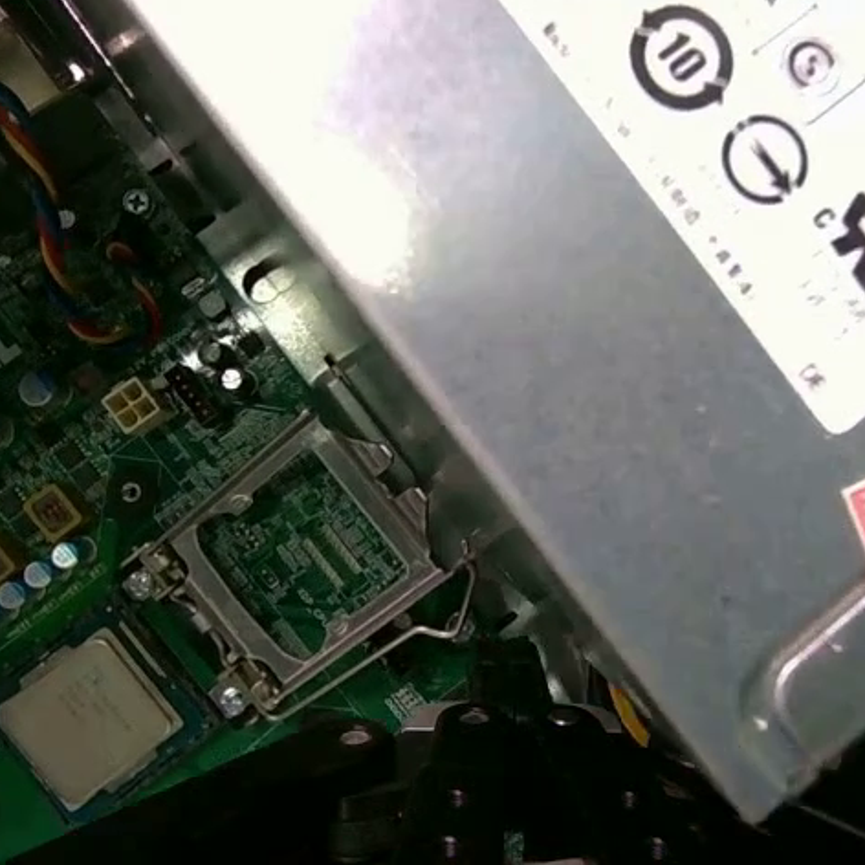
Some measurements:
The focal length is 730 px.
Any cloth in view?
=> no
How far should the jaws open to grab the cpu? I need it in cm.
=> 3.3
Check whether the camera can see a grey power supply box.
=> yes
